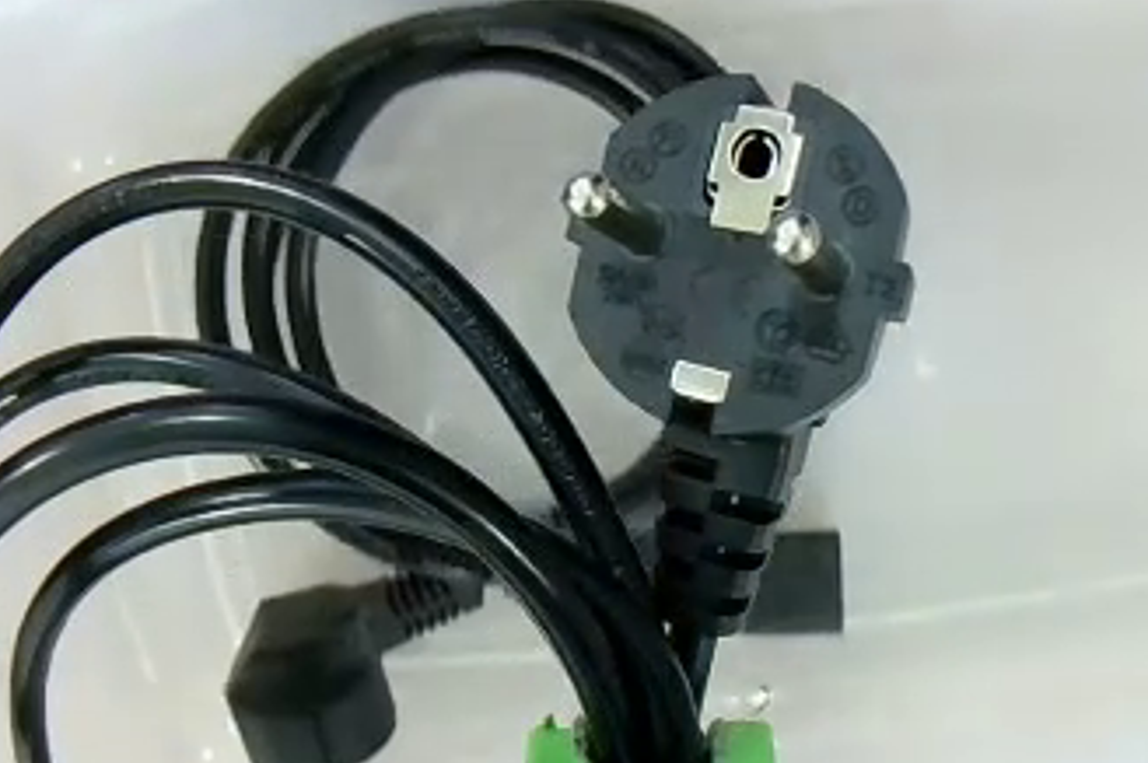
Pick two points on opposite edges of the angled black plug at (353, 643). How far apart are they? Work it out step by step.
Actual size ≈ 4.0 cm
Edges: (344, 584), (371, 754)
Size in the image = √((371 - 344)² + (754 - 584)²) = 172 px
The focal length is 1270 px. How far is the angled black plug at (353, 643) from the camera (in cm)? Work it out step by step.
Depth = focal length × actual size / size in the image = 1270 × 4.0 / 172 = 29.5 cm
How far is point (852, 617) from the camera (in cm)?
30.3
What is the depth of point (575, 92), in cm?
26.0
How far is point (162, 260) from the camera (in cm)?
28.2
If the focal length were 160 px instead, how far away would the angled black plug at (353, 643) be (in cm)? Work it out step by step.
Depth = focal length × actual size / size in the image = 160 × 4.0 / 172 = 3.7 cm
